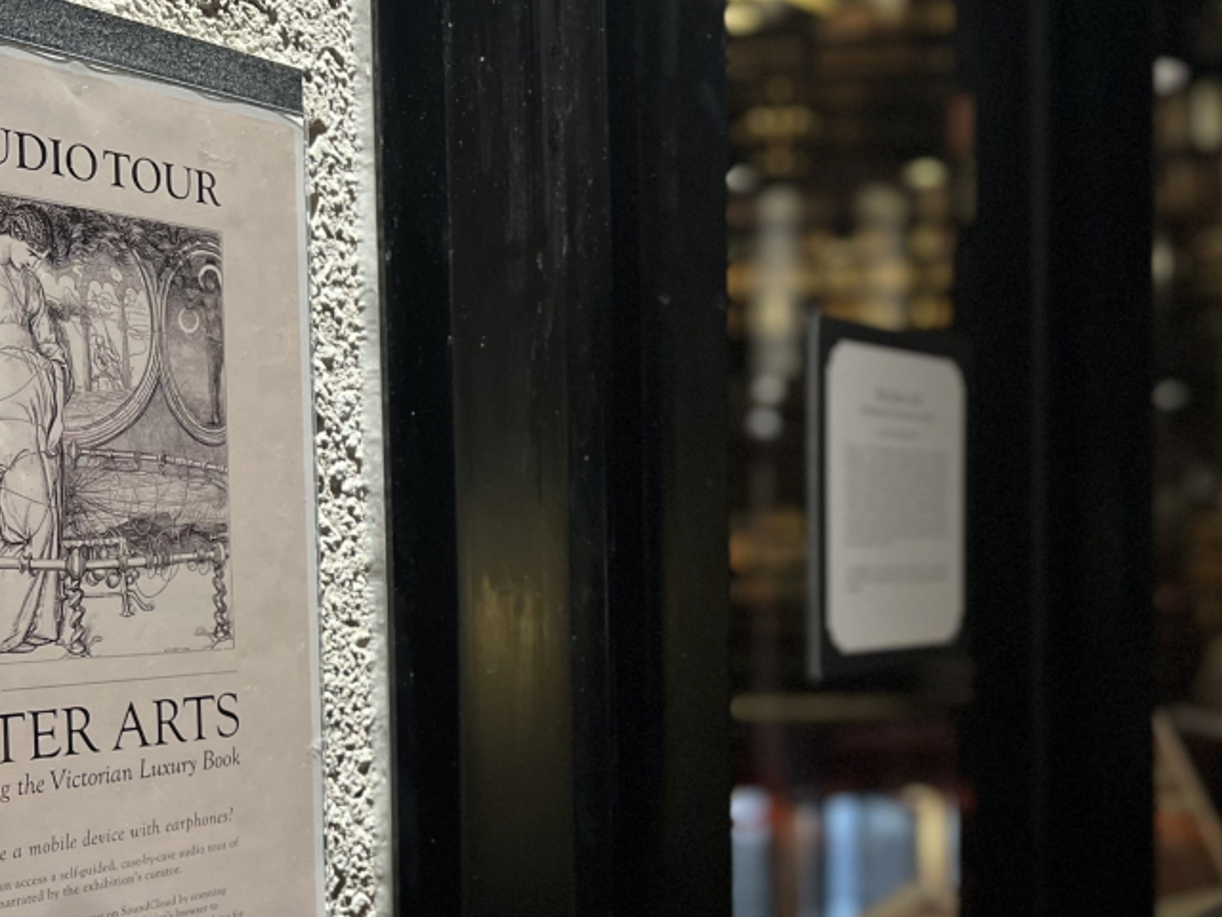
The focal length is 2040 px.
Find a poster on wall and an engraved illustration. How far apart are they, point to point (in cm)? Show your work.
Poster on wall: pixel (21, 518), depth ≈ 54.7 cm
Engraved illustration: pixel (50, 432), depth ≈ 55.4 cm
Offset in the image plane ≈ 2.5 cm
Depth offset = 55.4 - 54.7 = 0.7 cm
Total distance = √(offset in the image plane² + depth offset²) = √(2.5² + 0.7²) = 2.6 cm
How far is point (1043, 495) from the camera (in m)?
1.083
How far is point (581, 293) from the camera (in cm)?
68.5
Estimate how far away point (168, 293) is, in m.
0.585
